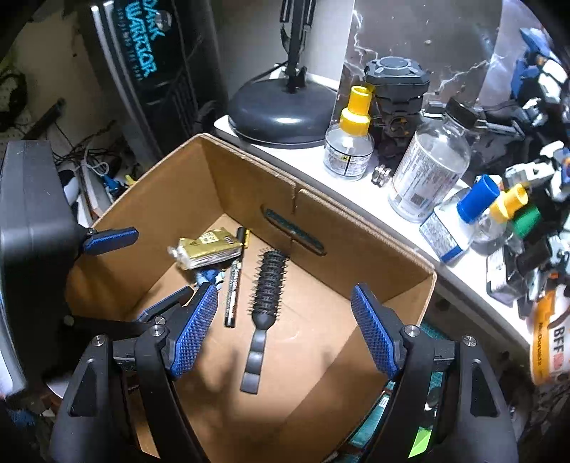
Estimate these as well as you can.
From the look of it, the surface at [419, 302] is 13.3 cm from the camera.
The scene depth at the surface at [292, 316] is 26.7 cm.
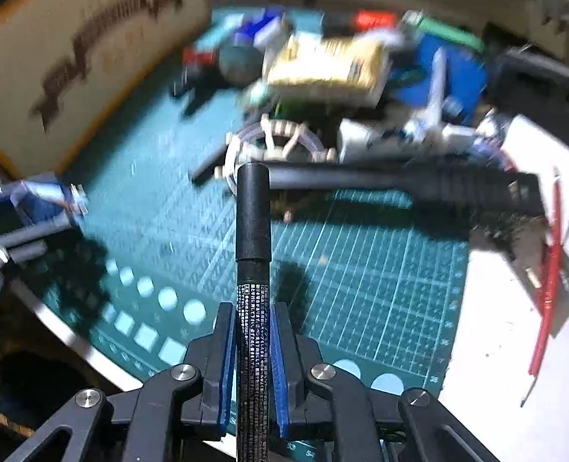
From the look of it, the surface at [471, 393] is 12.3 cm from the camera.
The scene depth at the surface at [215, 288] is 16.1 cm.
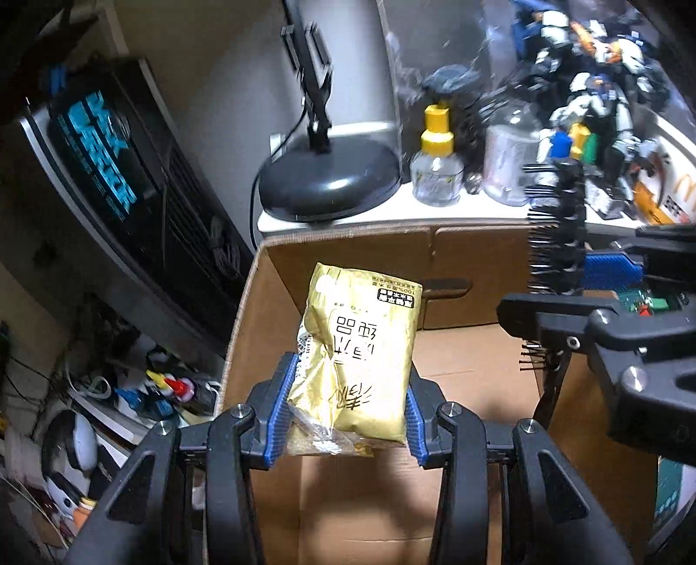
From the look of it, the surface at [380, 336] is 10.1 cm from the camera.
The scene depth at the surface at [472, 426] is 6.8 cm.
